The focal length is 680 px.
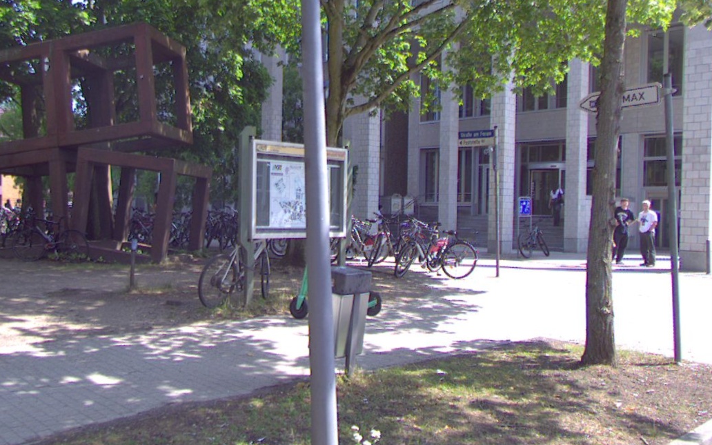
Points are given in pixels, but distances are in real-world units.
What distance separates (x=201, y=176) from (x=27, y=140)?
381 centimetres

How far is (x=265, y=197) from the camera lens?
8899 mm

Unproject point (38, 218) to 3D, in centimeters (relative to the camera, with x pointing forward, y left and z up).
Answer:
(1575, 772, 10)

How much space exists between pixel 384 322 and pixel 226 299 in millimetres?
1961

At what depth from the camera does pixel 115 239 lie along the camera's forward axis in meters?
15.3

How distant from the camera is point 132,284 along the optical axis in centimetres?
926

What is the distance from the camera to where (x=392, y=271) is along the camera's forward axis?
14065 mm

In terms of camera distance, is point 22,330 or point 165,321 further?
point 165,321

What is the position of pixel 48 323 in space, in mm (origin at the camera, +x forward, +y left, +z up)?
(6995, 3313, -1064)

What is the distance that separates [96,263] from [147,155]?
910 centimetres

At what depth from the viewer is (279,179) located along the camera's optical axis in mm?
9087

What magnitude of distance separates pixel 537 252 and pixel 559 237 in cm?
524

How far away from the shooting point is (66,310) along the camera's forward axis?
25.7ft

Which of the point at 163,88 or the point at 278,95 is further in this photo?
the point at 278,95

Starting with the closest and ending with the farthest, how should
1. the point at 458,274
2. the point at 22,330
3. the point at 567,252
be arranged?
the point at 22,330 < the point at 458,274 < the point at 567,252

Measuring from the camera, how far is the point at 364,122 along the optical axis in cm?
2613

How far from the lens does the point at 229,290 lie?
32.4 ft

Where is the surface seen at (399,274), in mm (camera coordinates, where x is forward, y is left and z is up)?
(13428, -786, -957)

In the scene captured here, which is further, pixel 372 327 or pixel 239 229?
pixel 239 229

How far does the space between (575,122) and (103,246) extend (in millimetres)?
19100

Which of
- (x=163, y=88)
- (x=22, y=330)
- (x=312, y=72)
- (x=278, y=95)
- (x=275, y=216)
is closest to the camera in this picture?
(x=312, y=72)

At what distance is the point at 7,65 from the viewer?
14321mm

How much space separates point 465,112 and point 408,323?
96.0 ft
